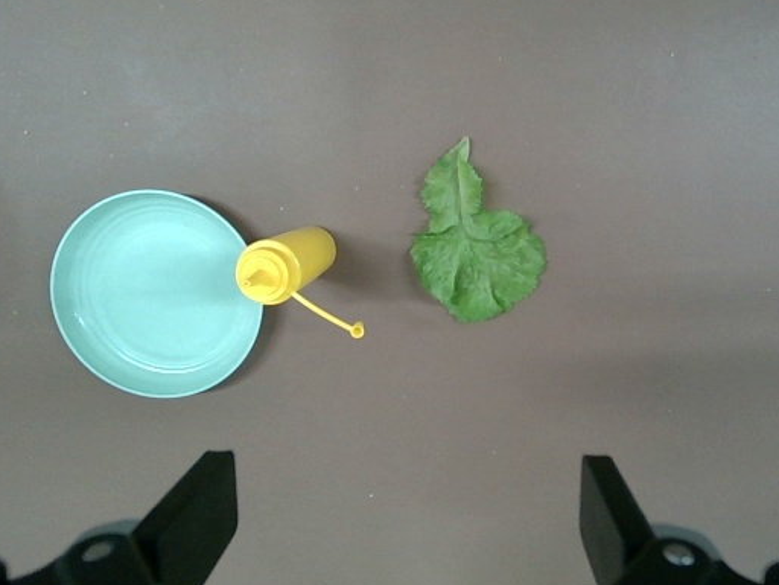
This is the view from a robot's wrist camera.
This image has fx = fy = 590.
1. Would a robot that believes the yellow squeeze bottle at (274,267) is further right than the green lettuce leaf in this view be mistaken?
yes
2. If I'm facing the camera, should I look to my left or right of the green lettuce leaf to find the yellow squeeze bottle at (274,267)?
right
